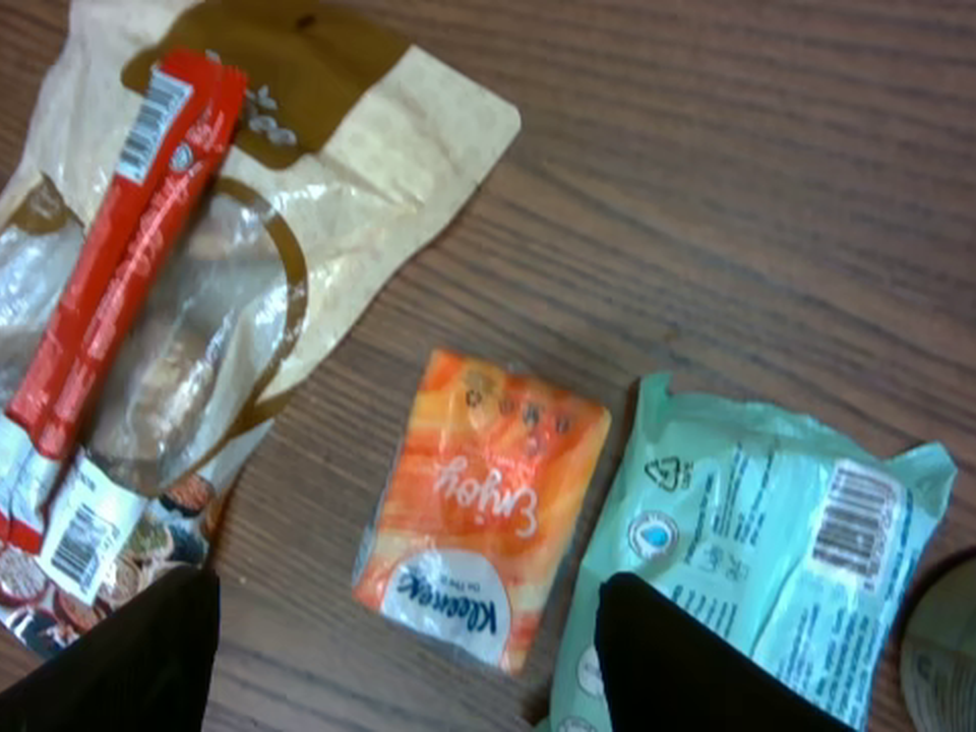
<question>For someone facing the lens head-on, which arm, right or left, could reach the barcode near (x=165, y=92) without crossing their body?</question>
<answer>right</answer>
<question>If this photo were turned upside down, would the barcode show up to the right or left of the teal packet near (x=771, y=525)?</question>
<answer>right</answer>
